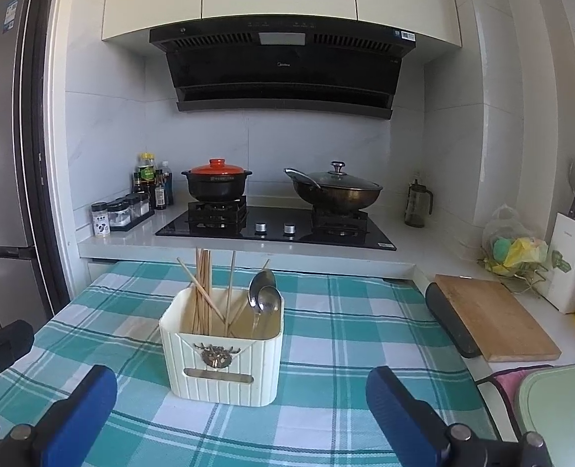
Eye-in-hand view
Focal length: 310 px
Is the surface at <226, 149> or is the surface at <78, 345> the farther one from the camera?
Answer:
The surface at <226, 149> is further away.
What's the distance to the surface at <215, 121> from the camera position?
Answer:
Depth: 126 cm.
what is distance of the surface at <311, 169> to the camera
Answer:
About 132 cm.
Depth reading at the surface at <196, 405>?
Answer:
About 37 cm.
What's the range from the camera to the surface at <163, 139>?
Answer:
I'd say 128 cm.
